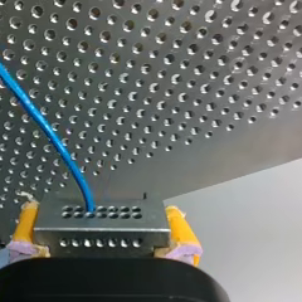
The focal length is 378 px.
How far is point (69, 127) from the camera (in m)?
0.366
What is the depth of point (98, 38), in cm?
30.7
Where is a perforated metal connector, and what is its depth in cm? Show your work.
Position in the image: (100, 233)
Edge pixels: (35, 222), (168, 222)
Span in the image = 168 - 35 = 133 px
Physical span: about 4.0 cm
Distance from the camera = focal length * physical span / span in the image = 378 * 4.0 / 133 = 11.4 cm
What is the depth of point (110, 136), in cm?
37.0
